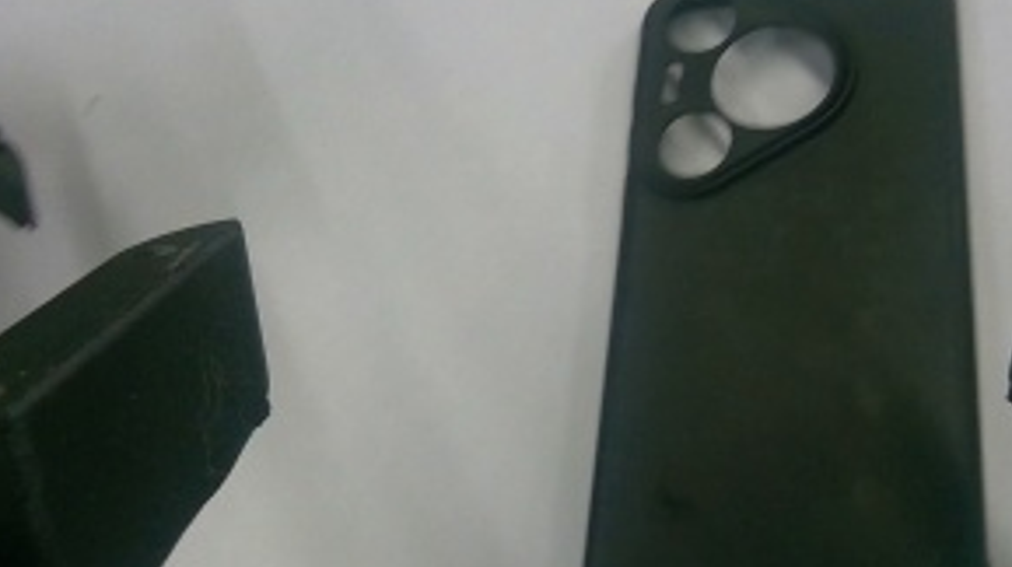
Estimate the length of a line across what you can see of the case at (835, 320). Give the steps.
Actual size ≈ 7.5 cm
Endpoints: (614, 320), (971, 320)
Size in the image = 971 − 614 = 357 px
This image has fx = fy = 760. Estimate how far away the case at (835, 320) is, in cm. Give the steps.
Distance = focal length × actual size ÷ size in the image = 760 × 7.5 ÷ 357 = 16.0 cm
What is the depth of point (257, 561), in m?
0.19
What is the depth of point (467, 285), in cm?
20.3
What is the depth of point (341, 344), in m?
0.21
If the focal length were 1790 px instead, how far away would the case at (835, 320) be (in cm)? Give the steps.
Distance = focal length × actual size ÷ size in the image = 1790 × 7.5 ÷ 357 = 37.6 cm
